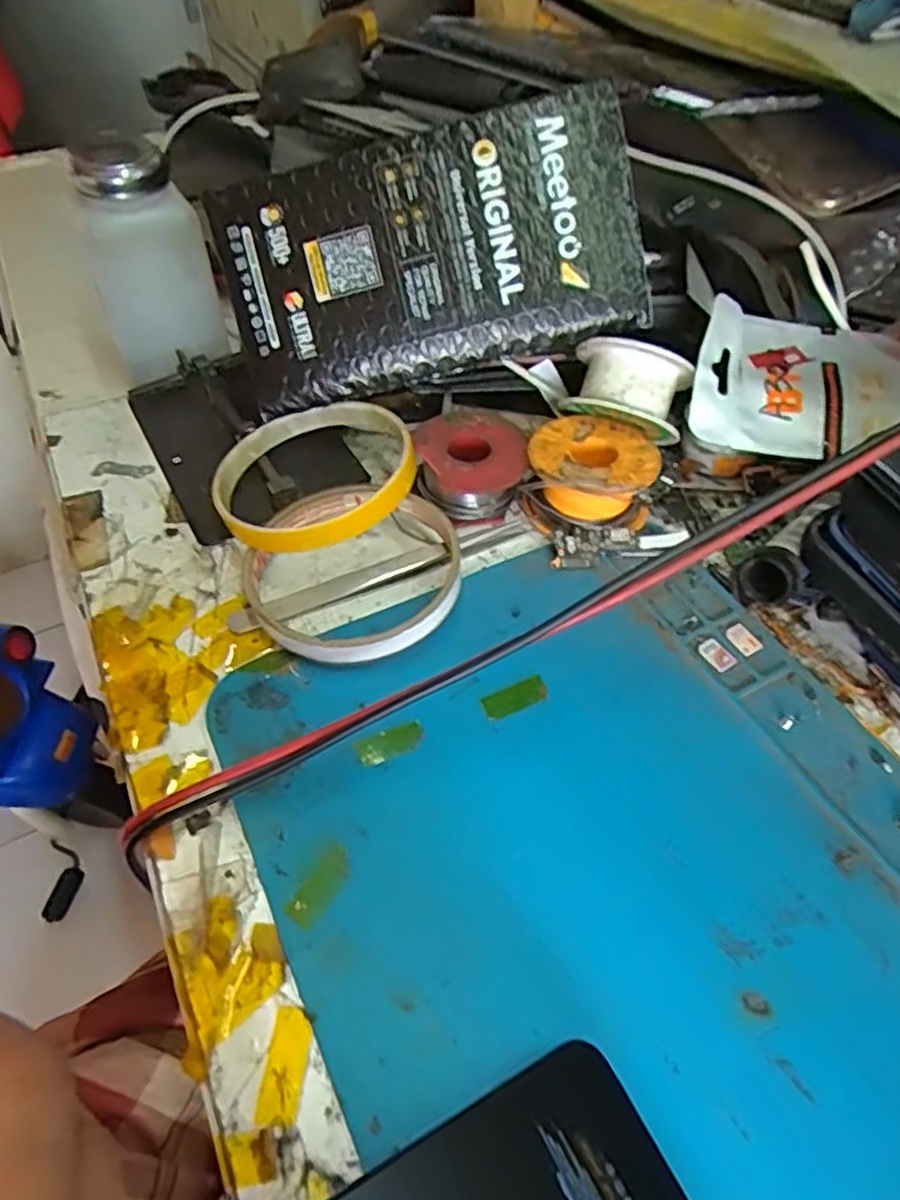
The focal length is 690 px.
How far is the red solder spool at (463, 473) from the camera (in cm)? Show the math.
Edge pixels: (419, 468), (530, 467)
Actual size ~ 4.8 cm
Size in pixels = sqrt((530 - 419)**2 + (468 - 467)**2) = 111 px
Depth = focal length * actual size / size in pixels = 690 * 4.8 / 111 = 29.8 cm
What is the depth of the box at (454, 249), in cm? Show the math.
Edge pixels: (233, 312), (634, 201)
Actual size ~ 17.1 cm
Size in pixels = sqrt((634 - 233)**2 + (312 - 201)**2) = 416 px
Depth = focal length * actual size / size in pixels = 690 * 17.1 / 416 = 28.4 cm
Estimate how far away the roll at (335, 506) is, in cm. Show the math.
Edge pixels: (241, 576), (461, 576)
Actual size ~ 8.5 cm
Size in pixels = 461 - 241 = 220 px
Depth = focal length * actual size / size in pixels = 690 * 8.5 / 220 = 26.7 cm
